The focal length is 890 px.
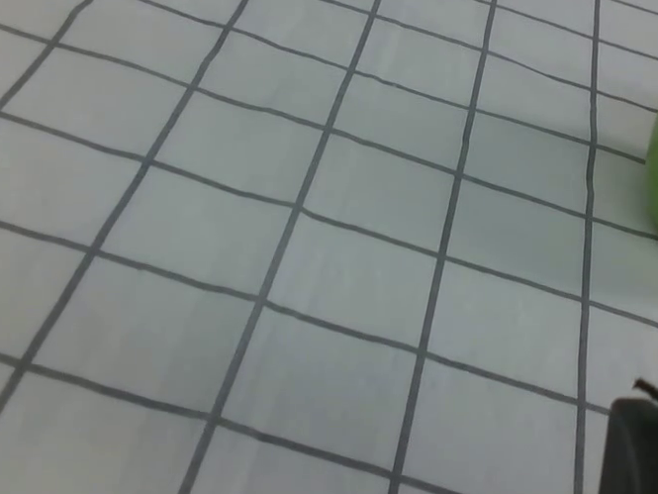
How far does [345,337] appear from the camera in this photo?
25.6 centimetres

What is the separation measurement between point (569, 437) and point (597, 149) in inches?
5.22

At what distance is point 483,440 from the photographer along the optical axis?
9.58 inches

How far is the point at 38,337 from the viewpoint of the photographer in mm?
236

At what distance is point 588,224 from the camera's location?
1.017ft

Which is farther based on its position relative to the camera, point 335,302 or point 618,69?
point 618,69

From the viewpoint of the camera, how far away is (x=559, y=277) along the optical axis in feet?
0.950

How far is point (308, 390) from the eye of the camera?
0.793 ft

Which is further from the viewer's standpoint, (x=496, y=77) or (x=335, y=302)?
(x=496, y=77)

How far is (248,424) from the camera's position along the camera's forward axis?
0.232m

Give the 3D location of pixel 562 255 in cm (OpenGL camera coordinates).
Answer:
(7.9, -0.3, -29.7)

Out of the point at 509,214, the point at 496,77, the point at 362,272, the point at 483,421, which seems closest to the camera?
the point at 483,421

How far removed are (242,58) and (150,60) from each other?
1.30 inches

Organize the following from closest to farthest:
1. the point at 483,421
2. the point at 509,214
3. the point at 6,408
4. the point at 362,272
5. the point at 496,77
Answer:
the point at 6,408, the point at 483,421, the point at 362,272, the point at 509,214, the point at 496,77

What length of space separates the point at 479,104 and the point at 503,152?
2.7cm

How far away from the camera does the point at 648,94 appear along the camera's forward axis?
372 mm

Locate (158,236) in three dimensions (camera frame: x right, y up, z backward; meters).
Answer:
(-0.050, 0.003, -0.266)

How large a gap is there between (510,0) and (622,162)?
103 millimetres

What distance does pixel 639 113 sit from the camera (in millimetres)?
362

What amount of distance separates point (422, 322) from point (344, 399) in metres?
0.038

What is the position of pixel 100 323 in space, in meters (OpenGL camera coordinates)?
(-0.061, -0.020, -0.242)

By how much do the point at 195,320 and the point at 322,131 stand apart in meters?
0.094

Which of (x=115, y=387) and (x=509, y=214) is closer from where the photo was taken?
(x=115, y=387)
